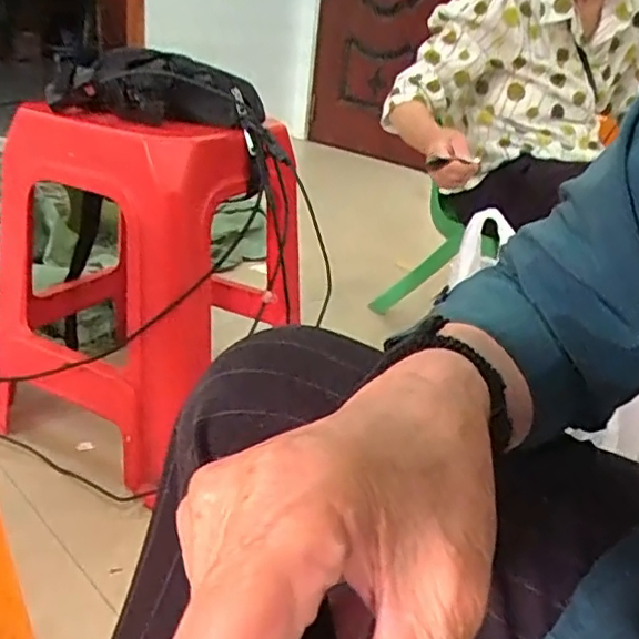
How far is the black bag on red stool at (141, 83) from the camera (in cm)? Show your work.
Edges: (51, 79), (265, 112)
Physical span across the line of sight ~ 28.2 cm
Apparent span = sqrt((265 - 51)**2 + (112 - 79)**2) = 217 px
Focal length ~ 660 px
Depth = focal length * physical span / apparent span = 660 * 28.2 / 217 = 85.8 cm
